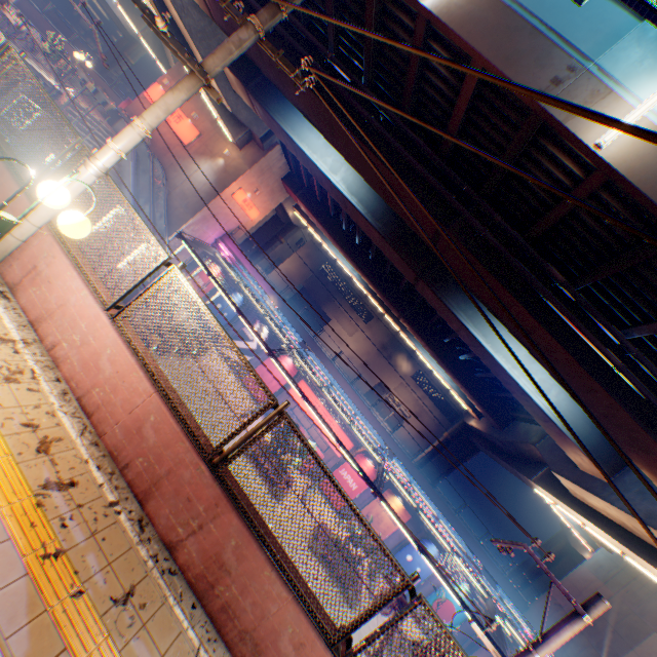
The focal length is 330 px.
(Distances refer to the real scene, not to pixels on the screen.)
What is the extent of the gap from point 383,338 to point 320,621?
146 ft

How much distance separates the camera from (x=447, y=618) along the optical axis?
23703 millimetres

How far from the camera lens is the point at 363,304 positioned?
48.5m

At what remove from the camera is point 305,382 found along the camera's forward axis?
88.9 feet

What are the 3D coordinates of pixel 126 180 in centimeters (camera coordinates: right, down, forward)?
(-1353, -995, 2203)

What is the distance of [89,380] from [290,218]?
3425 cm

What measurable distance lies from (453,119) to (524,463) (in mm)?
21375

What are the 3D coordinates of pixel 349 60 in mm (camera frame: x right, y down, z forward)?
(707, -9021, 11039)

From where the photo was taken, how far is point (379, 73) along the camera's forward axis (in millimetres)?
10086

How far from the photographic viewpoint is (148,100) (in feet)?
90.9

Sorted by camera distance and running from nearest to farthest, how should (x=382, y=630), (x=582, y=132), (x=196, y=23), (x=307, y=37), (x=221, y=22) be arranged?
(x=382, y=630), (x=582, y=132), (x=307, y=37), (x=221, y=22), (x=196, y=23)

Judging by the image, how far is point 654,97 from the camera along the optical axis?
20.1 ft

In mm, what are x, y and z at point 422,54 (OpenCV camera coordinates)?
(654, -1905, 2287)

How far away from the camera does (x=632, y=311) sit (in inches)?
326

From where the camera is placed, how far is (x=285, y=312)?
1118 inches

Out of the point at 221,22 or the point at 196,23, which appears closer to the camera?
the point at 221,22

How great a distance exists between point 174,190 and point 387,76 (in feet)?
72.5

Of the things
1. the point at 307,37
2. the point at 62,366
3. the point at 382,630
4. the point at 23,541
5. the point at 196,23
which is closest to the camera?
the point at 23,541

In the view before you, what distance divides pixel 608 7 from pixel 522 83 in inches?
87.0

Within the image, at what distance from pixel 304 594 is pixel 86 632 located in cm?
209

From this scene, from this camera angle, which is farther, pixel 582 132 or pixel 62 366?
pixel 582 132

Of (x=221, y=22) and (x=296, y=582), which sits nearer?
(x=296, y=582)

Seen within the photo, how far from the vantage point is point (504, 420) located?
2427 cm
